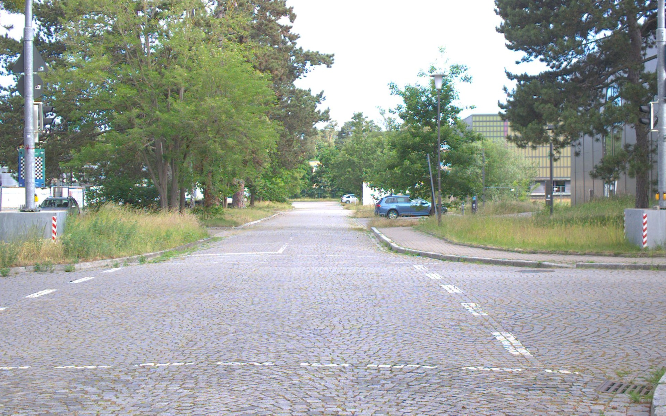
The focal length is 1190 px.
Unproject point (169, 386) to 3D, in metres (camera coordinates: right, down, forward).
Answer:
(-1.29, 1.44, 9.45)

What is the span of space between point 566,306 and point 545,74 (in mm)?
29260

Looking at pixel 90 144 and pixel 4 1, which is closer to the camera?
pixel 4 1

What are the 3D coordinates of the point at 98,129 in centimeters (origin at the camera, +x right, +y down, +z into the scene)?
(-1214, -388, 6218)

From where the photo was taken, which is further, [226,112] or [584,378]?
[226,112]

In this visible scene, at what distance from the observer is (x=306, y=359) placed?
10683mm

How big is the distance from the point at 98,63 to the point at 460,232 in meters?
23.9

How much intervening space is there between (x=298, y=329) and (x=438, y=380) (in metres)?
3.16

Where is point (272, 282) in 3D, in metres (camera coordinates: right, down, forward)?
(-0.95, 1.28, 19.36)

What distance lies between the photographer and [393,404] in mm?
8589

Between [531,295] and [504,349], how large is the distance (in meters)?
5.65

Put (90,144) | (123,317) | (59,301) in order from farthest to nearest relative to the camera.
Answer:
1. (90,144)
2. (59,301)
3. (123,317)

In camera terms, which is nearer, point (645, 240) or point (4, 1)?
point (645, 240)

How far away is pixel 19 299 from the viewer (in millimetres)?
16947

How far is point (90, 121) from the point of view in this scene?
5871 centimetres

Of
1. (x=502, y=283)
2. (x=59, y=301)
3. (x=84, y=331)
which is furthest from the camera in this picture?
(x=502, y=283)

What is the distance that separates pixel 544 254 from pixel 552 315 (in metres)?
13.7

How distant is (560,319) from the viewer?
14.0m

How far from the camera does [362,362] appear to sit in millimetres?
10537

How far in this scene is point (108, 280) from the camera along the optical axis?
2052cm

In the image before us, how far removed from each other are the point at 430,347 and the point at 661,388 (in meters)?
2.48

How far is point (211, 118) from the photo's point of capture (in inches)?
2101

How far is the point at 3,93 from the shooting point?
61055 mm
